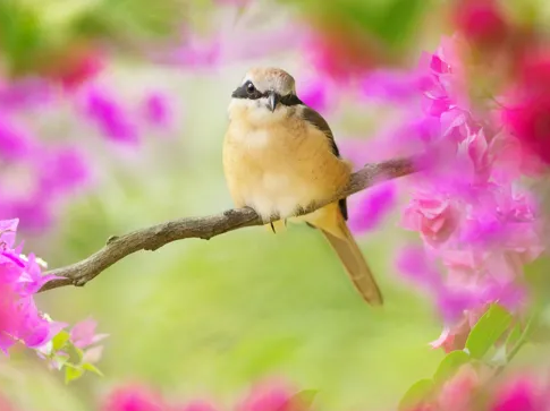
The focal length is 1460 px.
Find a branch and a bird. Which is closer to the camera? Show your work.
Branch: at (206, 227), depth ~ 68.8 cm
Bird: at (290, 167), depth ~ 85.2 cm
Depths: 68.8 < 85.2
Closer to the camera: branch
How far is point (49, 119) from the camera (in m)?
1.228
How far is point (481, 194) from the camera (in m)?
0.657
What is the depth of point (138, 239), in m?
0.662
